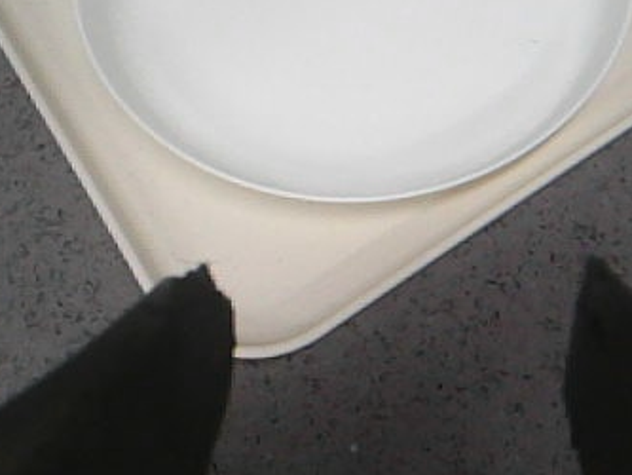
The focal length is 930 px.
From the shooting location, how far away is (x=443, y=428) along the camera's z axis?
260 millimetres

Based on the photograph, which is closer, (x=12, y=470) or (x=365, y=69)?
(x=12, y=470)

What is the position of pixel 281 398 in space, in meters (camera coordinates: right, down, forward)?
(-0.009, 0.044, 0.268)

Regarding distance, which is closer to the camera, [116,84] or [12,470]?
[12,470]

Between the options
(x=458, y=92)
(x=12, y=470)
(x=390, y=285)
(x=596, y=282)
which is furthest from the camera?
(x=458, y=92)

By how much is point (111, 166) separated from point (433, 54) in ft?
0.36

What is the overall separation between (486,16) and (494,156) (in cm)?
5.4

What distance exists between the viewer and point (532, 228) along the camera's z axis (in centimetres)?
27.7

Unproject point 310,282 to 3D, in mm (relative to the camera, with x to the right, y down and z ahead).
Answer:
(-2, 13, 279)

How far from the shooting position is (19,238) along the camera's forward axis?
293 millimetres

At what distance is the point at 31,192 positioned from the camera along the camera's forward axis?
0.30 metres

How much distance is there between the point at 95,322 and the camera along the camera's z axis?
282 millimetres

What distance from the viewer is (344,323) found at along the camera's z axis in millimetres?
273

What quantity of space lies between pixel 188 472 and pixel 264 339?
162 mm

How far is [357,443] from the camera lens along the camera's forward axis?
0.26 metres

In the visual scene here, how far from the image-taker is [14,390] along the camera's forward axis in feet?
0.91

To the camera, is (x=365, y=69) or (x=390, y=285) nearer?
(x=390, y=285)

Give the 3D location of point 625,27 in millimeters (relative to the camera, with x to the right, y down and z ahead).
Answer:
(98, -66, 284)

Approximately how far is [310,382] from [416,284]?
0.135 feet

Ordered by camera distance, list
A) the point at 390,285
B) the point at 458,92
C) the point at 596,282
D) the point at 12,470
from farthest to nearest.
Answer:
1. the point at 458,92
2. the point at 390,285
3. the point at 596,282
4. the point at 12,470

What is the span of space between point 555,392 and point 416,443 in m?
0.04

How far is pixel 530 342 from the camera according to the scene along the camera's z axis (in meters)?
0.27

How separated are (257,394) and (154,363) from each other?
17.1 centimetres
